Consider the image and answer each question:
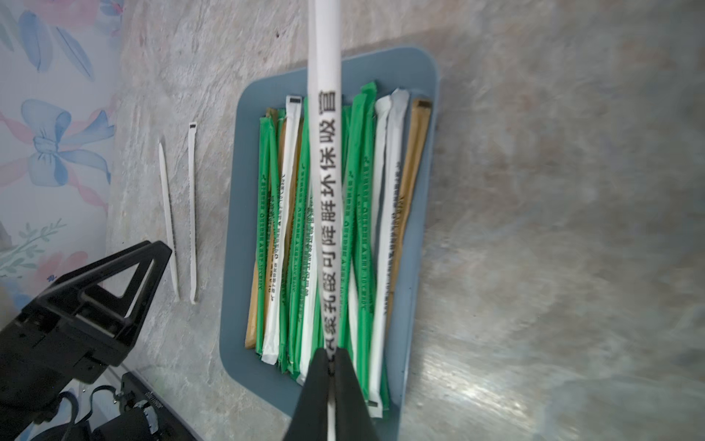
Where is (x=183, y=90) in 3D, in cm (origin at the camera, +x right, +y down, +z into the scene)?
(-22.6, -17.8, 36.3)

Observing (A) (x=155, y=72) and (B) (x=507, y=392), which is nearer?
(B) (x=507, y=392)

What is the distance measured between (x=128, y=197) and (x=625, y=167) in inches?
24.45

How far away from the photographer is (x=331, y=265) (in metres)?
0.071

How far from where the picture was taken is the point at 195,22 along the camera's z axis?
35.0 centimetres

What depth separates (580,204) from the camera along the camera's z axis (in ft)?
0.491

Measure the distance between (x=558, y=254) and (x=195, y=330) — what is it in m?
0.399

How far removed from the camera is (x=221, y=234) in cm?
31.5

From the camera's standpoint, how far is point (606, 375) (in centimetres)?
14.3

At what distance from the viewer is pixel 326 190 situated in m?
0.066

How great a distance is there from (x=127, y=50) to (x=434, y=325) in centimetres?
65.4

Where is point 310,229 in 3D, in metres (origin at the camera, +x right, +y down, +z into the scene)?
(-0.024, 0.008, 0.220)

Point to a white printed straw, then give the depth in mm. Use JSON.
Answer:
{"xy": [324, 153], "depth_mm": 65}

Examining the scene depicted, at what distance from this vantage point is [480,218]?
0.575 ft

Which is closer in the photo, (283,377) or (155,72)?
(283,377)

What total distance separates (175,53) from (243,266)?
0.338 metres

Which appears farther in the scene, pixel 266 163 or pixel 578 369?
pixel 266 163

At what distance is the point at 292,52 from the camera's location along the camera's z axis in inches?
10.30
